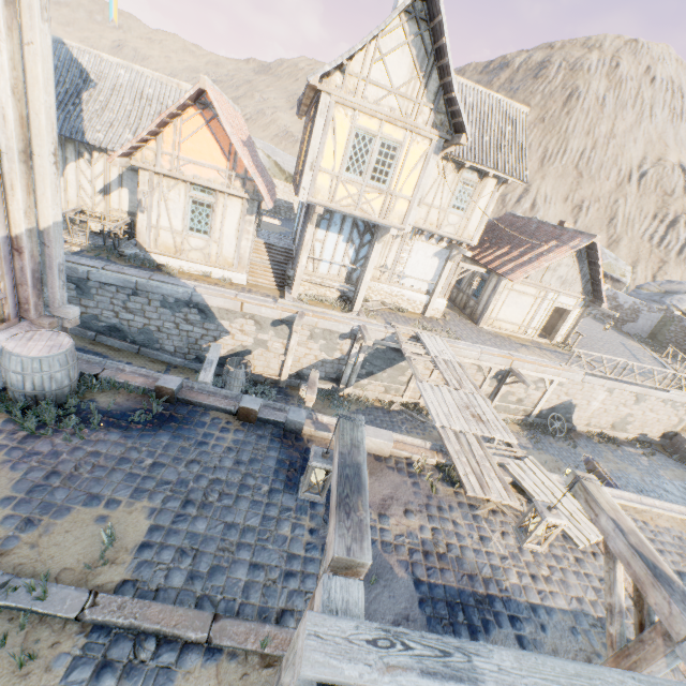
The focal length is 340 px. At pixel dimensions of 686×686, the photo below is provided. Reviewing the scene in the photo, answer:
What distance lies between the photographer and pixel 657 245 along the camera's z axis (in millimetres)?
50281

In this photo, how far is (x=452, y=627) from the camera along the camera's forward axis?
4879mm

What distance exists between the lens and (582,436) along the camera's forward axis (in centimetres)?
1831

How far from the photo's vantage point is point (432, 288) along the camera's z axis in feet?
57.7

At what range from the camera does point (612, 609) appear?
3119 mm

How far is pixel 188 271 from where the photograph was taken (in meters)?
13.6

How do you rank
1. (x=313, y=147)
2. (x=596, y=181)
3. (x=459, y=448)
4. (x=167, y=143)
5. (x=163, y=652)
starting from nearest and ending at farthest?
1. (x=163, y=652)
2. (x=459, y=448)
3. (x=313, y=147)
4. (x=167, y=143)
5. (x=596, y=181)

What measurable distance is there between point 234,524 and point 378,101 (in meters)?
11.5

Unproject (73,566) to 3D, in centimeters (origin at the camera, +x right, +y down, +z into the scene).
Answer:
(-331, 275, 421)

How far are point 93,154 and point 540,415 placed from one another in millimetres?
23334

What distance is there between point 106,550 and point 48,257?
5.50 metres

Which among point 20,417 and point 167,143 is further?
point 167,143

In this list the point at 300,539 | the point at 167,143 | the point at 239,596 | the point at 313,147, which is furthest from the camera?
the point at 167,143

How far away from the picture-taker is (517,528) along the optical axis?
166 inches

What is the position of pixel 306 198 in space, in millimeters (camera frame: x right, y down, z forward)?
(-1220, -4755, 11312)

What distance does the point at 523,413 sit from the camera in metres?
17.6

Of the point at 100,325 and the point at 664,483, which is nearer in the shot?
the point at 100,325

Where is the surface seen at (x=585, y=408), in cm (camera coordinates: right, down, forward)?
(1283, 348, 1812)

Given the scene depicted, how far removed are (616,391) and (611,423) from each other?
236cm

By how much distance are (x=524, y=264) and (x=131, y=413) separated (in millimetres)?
18050

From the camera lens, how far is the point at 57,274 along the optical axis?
22.2ft

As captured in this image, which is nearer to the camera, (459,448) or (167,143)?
(459,448)

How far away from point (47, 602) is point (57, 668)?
2.19 ft
